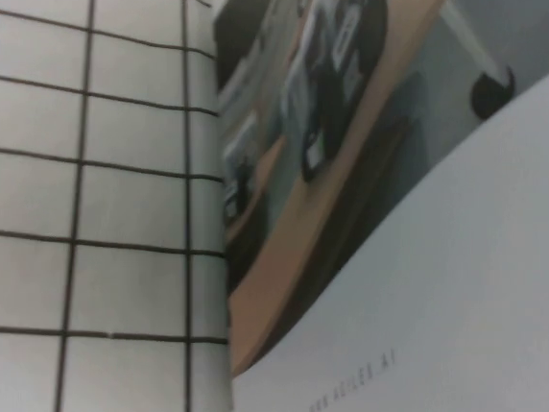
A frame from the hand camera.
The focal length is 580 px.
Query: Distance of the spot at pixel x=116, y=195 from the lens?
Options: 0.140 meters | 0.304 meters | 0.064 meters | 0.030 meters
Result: 0.304 meters
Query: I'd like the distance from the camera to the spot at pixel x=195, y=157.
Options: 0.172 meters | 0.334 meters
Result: 0.334 meters
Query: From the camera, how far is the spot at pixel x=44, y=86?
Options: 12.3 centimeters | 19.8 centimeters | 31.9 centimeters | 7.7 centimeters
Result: 31.9 centimeters
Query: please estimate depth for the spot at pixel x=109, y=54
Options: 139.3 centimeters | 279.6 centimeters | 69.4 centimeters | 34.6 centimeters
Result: 34.6 centimeters
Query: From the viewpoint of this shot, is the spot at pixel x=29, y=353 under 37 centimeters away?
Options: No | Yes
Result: Yes
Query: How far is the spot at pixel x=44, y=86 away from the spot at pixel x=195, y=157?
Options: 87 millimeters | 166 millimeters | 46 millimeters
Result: 87 millimeters
